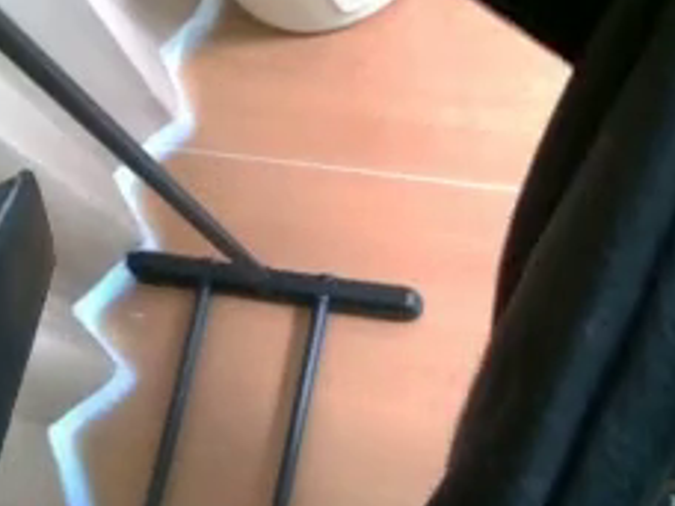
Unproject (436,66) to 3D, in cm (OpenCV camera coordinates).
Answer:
(13.6, -25.6, 130.4)

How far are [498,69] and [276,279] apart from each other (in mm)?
406

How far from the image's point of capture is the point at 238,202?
4.328 ft

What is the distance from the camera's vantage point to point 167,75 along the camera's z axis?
51.67 inches

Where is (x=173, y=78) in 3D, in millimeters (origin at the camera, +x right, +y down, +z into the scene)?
(-228, -246, 1341)

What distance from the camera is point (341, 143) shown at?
4.289 ft

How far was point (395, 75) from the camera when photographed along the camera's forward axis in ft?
4.323

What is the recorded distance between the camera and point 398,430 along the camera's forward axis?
1.164 metres

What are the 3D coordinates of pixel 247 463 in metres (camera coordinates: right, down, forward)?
(-0.111, 0.259, 1.199)

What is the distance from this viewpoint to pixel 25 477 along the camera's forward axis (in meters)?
1.145

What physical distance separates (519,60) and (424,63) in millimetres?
128

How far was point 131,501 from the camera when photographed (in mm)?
1219

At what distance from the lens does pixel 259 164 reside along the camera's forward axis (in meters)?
1.330

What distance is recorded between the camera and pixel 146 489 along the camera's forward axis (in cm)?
122.0
